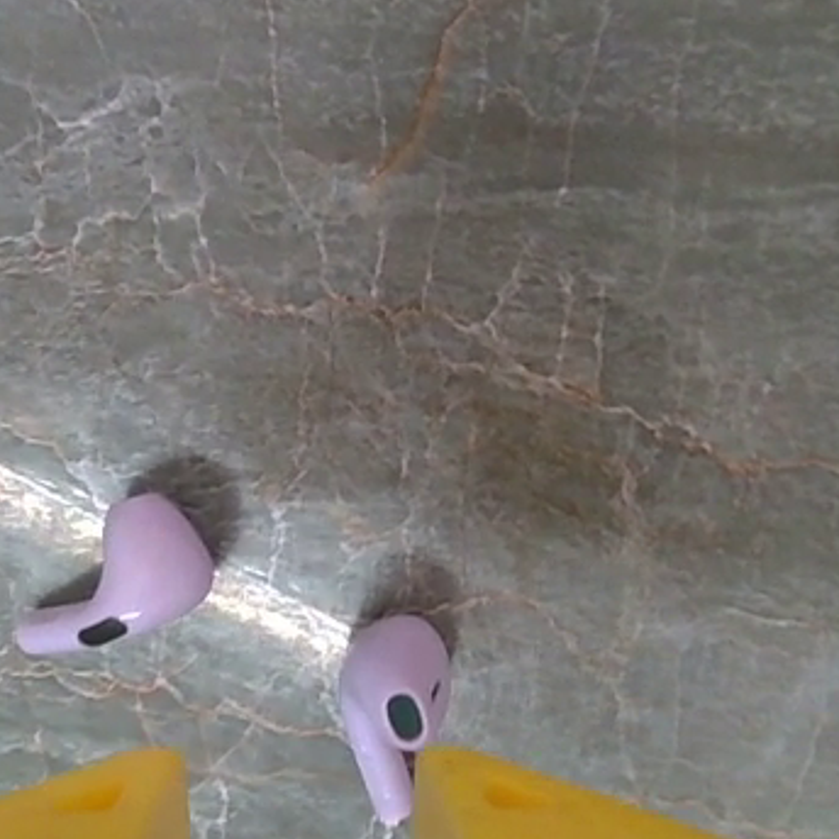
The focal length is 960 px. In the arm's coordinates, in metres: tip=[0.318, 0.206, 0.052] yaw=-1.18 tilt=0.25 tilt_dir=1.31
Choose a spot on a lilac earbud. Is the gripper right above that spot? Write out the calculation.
Lilac earbud: at (154, 579)
Going straight down, the gripper lands at: (352, 624)
Error right in the image ≈ -0.023 m
Error up in the image ≈ 0.010 m
Image right, in the arm's axes = (cos(yaw), sin(yaw)) = (cos(-1.18), sin(-1.18)) = (0.381, -0.925)
Image up, in the arm's axes = (-sin(yaw), cos(yaw)) = (0.925, 0.381)
Move = error right × image right + error up × image up = -0.023 × (0.381, -0.925) + 0.010 × (0.925, 0.381) = (0.000, 0.025) m
Target = tip + move = (0.318, 0.206) + (0.000, 0.025) = (0.318, 0.231) m
Distance to move = √(0.000² + 0.025²) = 0.025 m
Lined up (within 0.02 m)? 0.025 ≥ 0.02, so no
